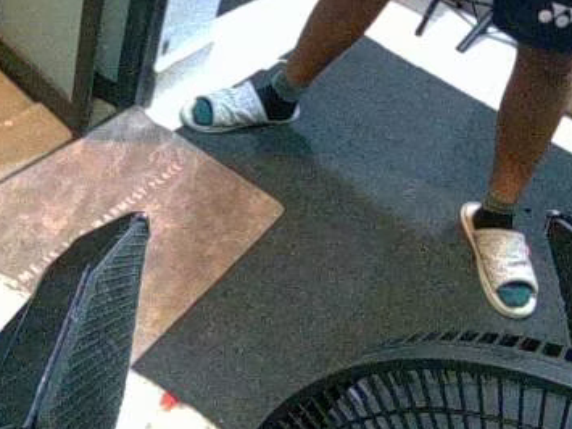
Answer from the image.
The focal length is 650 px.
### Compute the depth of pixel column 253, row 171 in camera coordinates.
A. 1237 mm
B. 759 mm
A.

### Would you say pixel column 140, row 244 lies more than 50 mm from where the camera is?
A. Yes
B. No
A.

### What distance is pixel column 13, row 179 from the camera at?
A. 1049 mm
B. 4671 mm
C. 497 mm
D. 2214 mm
A.

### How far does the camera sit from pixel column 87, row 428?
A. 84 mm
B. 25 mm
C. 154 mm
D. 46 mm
A.

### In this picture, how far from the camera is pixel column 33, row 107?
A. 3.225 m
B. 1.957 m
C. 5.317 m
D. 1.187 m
D.

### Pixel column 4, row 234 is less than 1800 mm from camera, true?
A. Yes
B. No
A.

